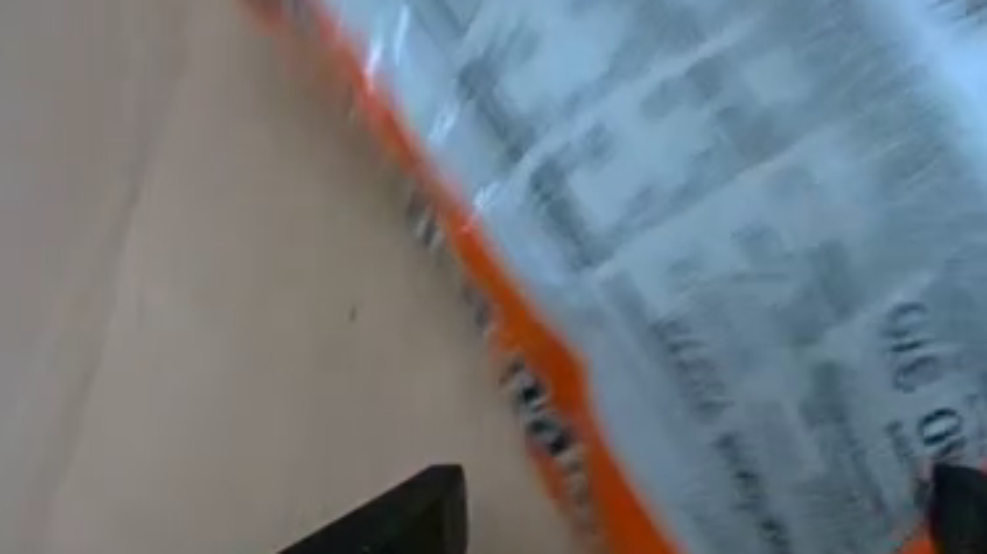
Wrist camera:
Which way is the orange-silver Maruchan packet @ (862, 219) from the fingertips, left or right, and how far? No need to be exact.
0.02 m right, approximately.
in gripper frame, up/down to the orange-silver Maruchan packet @ (862, 219)? No need to be exact.
That's 0.04 m up, gripper frame.
please estimate depth for the orange-silver Maruchan packet @ (862, 219)
No need to be exact.
About 0.10 m from the camera.
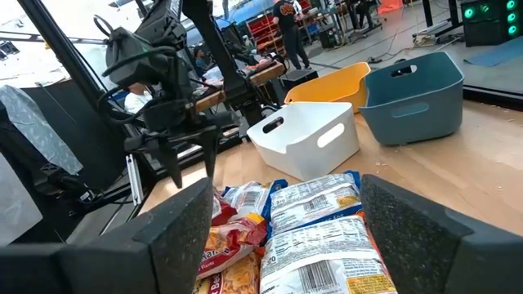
Which way is the teal bin @ (413, 110) from the fingertips, left or right, and how far? No need to be exact.
0.21 m right, approximately.
in gripper frame, up/down to the orange-silver Maruchan packet @ (237, 281)? No need to be exact.
That's 0.16 m down, gripper frame.
please estimate depth for the white bin @ (304, 138)
No need to be exact.
About 0.41 m from the camera.
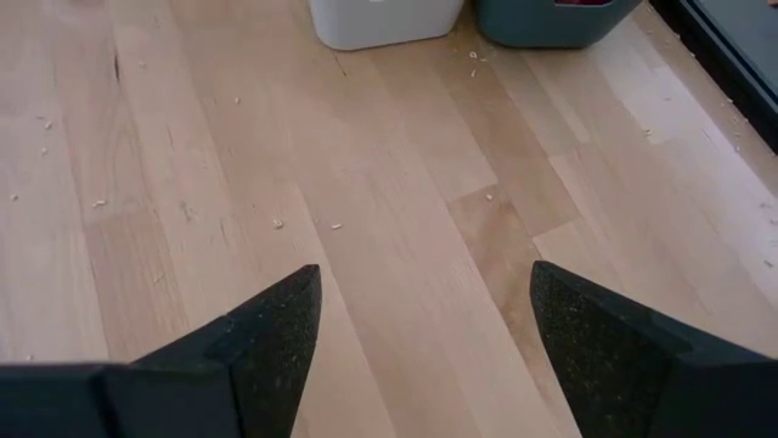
Which way is the white bin @ (355, 23) from the fingertips, left or right, and how far? No need to be exact.
0.04 m left, approximately.
in gripper frame, up/down to the teal bin @ (523, 23)? No need to be exact.
That's 0.10 m up, gripper frame.
please estimate depth for the teal bin @ (523, 23)
No need to be exact.
About 0.33 m from the camera.
